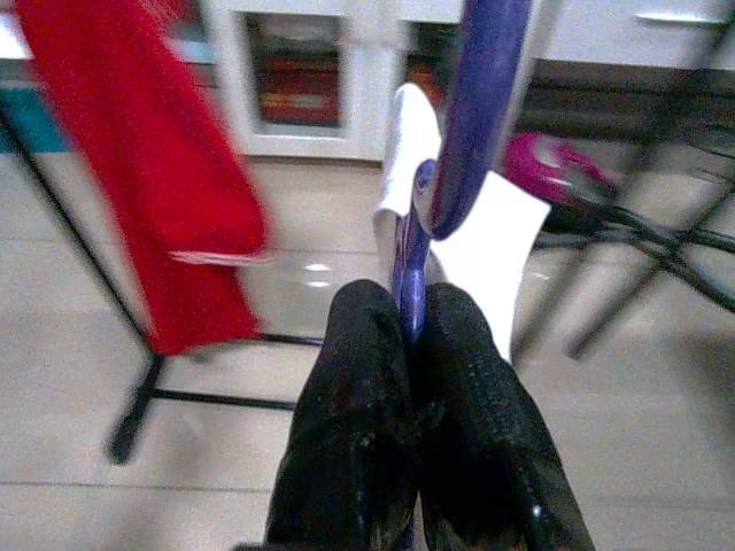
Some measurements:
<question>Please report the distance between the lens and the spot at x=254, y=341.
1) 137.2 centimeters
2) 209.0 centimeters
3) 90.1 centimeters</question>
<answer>3) 90.1 centimeters</answer>
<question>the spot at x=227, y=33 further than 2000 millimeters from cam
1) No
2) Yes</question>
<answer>1) No</answer>
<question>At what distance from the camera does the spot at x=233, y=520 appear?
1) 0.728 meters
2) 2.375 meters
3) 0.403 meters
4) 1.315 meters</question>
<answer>1) 0.728 meters</answer>
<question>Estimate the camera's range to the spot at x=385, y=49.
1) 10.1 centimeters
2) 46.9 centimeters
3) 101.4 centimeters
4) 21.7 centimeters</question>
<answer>3) 101.4 centimeters</answer>
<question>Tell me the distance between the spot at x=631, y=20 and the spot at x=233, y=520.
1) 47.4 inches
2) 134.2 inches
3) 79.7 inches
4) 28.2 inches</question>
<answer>1) 47.4 inches</answer>
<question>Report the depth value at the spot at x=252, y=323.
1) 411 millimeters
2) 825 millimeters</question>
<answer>2) 825 millimeters</answer>
